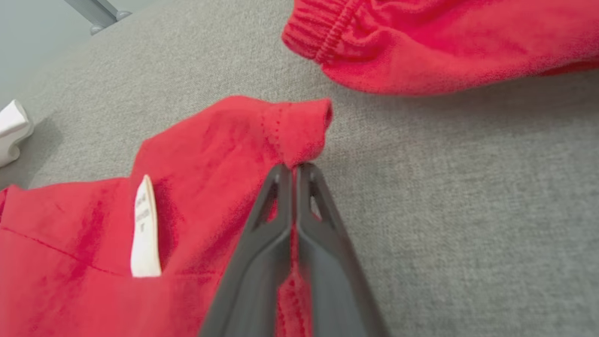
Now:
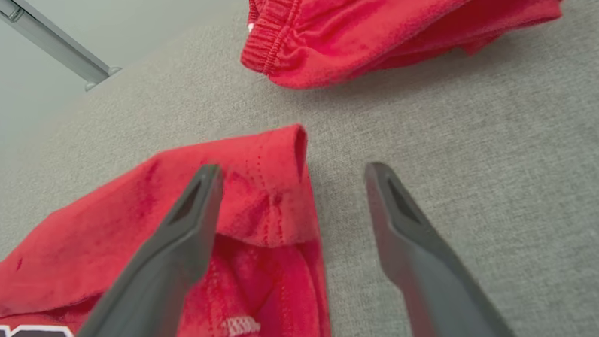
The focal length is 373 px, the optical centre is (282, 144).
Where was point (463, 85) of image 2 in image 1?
out of view
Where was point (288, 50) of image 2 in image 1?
[362, 30]
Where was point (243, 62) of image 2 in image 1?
[286, 39]
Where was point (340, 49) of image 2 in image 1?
[457, 41]
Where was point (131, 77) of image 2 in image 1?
[133, 30]
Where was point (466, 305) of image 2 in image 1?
on the gripper
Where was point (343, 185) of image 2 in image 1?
[429, 262]
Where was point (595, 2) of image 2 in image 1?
out of view
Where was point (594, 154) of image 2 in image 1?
out of view
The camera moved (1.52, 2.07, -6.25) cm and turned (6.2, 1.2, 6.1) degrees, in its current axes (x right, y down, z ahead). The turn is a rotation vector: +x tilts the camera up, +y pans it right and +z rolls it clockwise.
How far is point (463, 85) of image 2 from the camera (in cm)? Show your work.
In image 1: out of view, so can't triangulate
Depth by eye ≈ 15.4 cm
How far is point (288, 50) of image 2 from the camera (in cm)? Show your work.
In image 1: (362, 30)
Lens distortion: small
Without the rotation = (362, 30) rotated by (-6.2, -1.2, -6.1) degrees = (342, 66)
Disparity in x = 342 - 288 = 54 px
Pixels from centre = 342 - 282 = 60 px
Depth = (focal length × move right - pixels from centre × move ahead) / disparity = (373 × 1.52 - 60 × (-6.25)) / 54 = (566.96 - (-375)) / 54 = 941.96 / 54 = 17.4 cm
